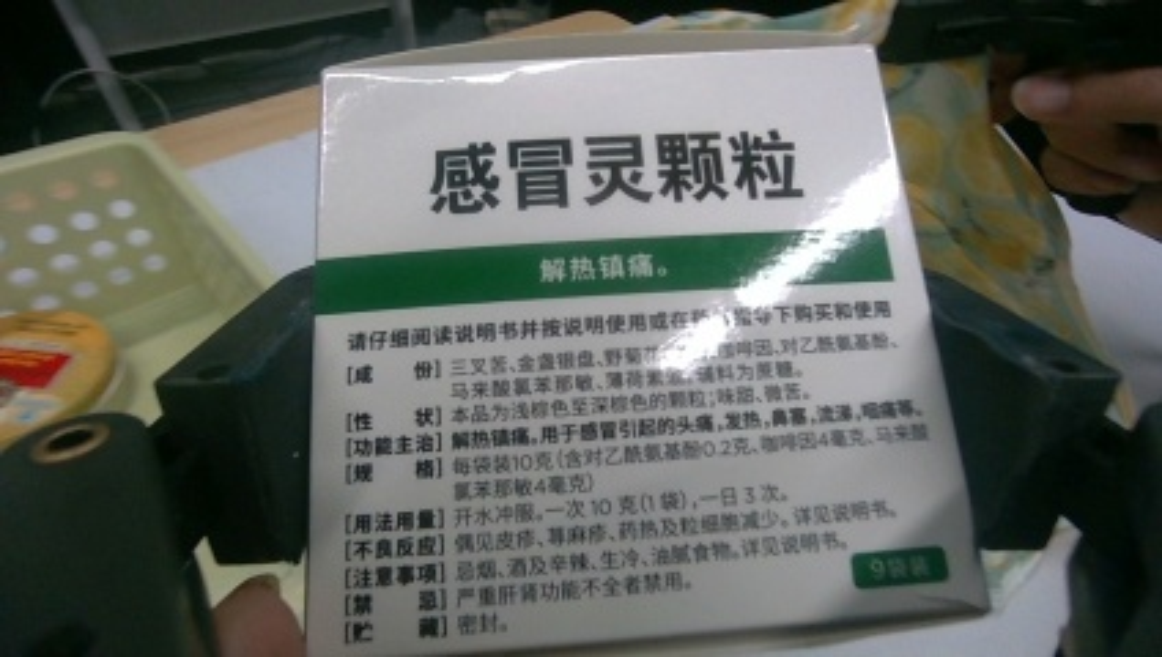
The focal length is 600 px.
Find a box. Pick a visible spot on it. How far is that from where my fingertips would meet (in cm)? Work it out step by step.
Where the fingertips would meet: pixel (607, 303), depth ≈ 10.8 cm
Box: pixel (617, 340), depth ≈ 7.7 cm
Forward = object depth - fingertip depth = 7.7 - 10.8 = -3.1 cm
Right of the fingertips ≈ 0.0 cm
Down from the fingertips ≈ 0.6 cm
Total distance = √(forward² + right² + down²) = √((-3.1)² + 0.0² + 0.6²) = 3.2 cm
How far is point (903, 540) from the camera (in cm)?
7.1
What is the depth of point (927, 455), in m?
0.074
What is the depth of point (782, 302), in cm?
7.9
